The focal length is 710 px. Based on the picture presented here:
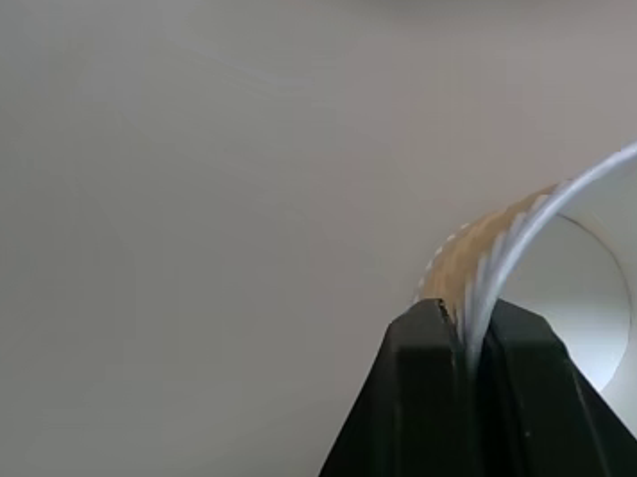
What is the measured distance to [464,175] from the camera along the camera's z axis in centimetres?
16.7

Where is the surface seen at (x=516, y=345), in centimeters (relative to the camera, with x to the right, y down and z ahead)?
(2.1, 1.1, 7.3)

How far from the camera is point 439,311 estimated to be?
85 millimetres

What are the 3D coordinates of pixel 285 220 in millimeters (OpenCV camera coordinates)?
(-7, -4, 161)

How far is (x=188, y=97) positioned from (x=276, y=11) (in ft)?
0.086

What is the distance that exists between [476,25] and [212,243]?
0.079m

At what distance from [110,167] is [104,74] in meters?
0.019

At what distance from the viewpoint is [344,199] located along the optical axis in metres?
0.163

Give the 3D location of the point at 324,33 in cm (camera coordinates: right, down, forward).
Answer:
(0.2, -4.5, 15.6)

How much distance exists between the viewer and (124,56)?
0.484 feet

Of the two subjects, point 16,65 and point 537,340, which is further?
point 16,65

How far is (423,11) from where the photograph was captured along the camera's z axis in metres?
0.160

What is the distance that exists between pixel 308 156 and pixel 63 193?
0.170ft

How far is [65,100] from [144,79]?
0.63 inches

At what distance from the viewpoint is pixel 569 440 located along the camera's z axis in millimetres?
63

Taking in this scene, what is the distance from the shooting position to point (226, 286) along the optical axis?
0.160 metres

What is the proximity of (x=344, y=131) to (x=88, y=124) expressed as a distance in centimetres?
5.4

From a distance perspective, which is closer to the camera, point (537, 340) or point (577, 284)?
point (537, 340)

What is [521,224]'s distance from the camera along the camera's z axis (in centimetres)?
8.3

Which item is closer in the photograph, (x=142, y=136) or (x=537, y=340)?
(x=537, y=340)

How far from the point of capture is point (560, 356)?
7.1 centimetres
